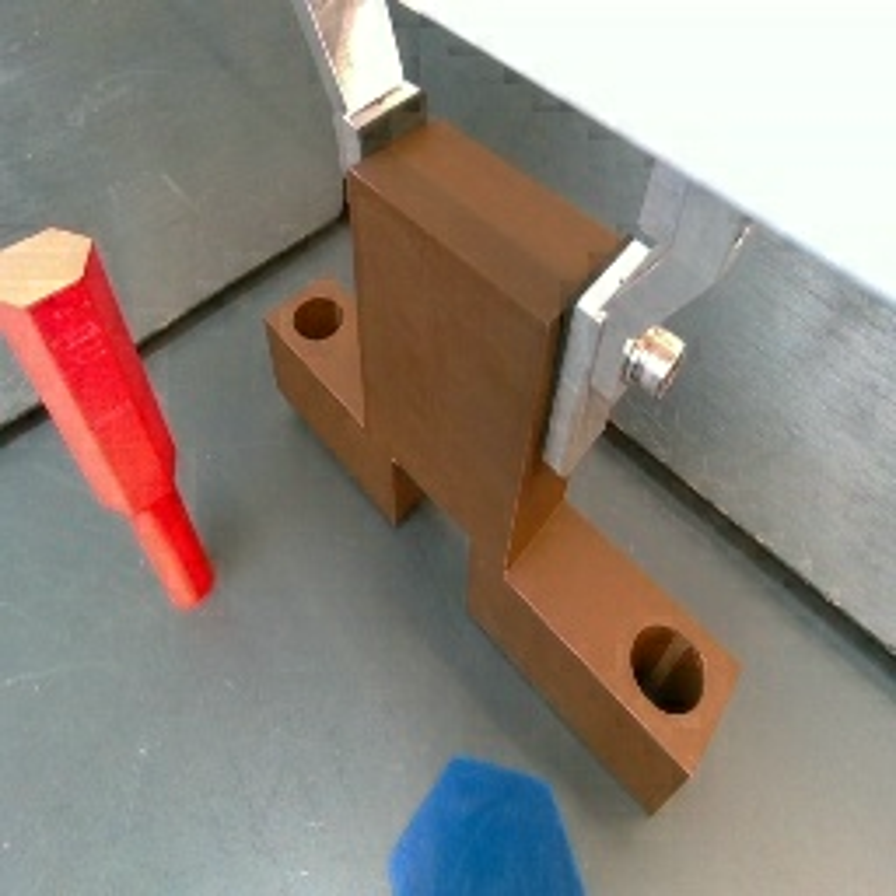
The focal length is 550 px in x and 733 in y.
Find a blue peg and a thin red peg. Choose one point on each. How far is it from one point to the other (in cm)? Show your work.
Blue peg: pixel (484, 834), depth ~ 6.1 cm
Thin red peg: pixel (106, 404), depth ~ 13.3 cm
Gap in the image plane ~ 9.5 cm
Depth gap = 13.3 - 6.1 = 7.2 cm
Distance = sqrt(gap in the image plane**2 + depth gap**2) = sqrt(9.5**2 + 7.2**2) = 11.9 cm
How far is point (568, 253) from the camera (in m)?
0.127
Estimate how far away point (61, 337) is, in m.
0.119
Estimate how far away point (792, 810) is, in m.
0.157
